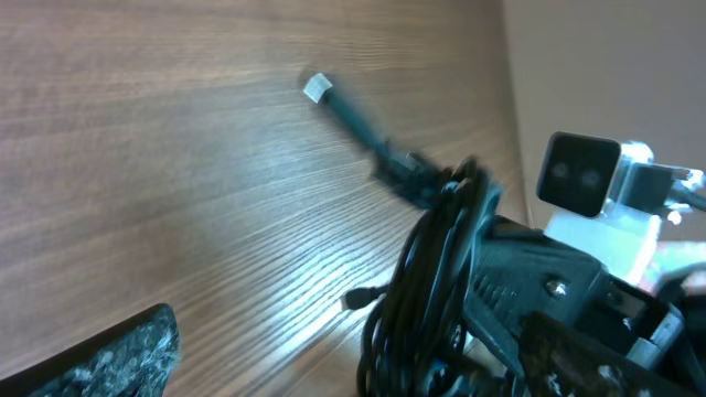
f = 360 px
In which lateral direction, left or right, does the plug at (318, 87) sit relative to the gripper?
Left.
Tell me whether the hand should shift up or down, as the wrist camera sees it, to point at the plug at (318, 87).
Up.
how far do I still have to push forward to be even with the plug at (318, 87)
28.8 cm.
